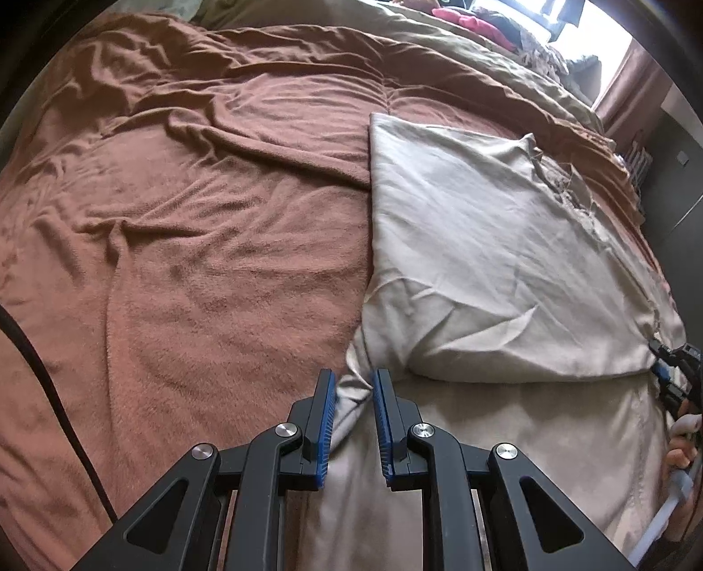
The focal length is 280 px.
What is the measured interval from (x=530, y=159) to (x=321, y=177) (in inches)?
12.85

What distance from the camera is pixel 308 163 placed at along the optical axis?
8.06 inches

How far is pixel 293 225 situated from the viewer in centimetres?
17.5

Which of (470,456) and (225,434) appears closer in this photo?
(470,456)

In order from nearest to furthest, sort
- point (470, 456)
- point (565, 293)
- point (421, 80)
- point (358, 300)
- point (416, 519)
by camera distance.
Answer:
point (470, 456) < point (416, 519) < point (358, 300) < point (565, 293) < point (421, 80)

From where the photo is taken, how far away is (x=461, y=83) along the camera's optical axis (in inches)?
15.76

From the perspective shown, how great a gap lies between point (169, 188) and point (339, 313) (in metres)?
0.169

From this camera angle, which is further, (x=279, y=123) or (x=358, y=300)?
(x=279, y=123)

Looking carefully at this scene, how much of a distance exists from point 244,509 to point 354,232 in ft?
0.539

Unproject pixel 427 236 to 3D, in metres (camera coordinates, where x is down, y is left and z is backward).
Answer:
(-0.032, -0.048, -0.169)

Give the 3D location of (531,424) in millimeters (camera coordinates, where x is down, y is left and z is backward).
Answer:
(80, -107, -121)

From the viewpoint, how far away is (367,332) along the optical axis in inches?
5.11

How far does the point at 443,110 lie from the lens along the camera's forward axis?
373 mm

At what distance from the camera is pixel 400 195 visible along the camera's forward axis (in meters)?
0.186

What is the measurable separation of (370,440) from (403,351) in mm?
43

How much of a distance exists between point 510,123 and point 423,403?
1.887ft

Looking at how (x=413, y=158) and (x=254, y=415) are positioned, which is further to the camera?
(x=413, y=158)

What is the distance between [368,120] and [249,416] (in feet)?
1.068

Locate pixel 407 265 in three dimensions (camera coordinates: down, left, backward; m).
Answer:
(-0.011, -0.031, -0.148)

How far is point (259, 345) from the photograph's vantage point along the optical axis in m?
0.127

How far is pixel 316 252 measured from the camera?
0.165 meters

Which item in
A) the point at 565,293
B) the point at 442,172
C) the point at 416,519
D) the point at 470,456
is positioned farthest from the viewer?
the point at 442,172

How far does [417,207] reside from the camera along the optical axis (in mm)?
184
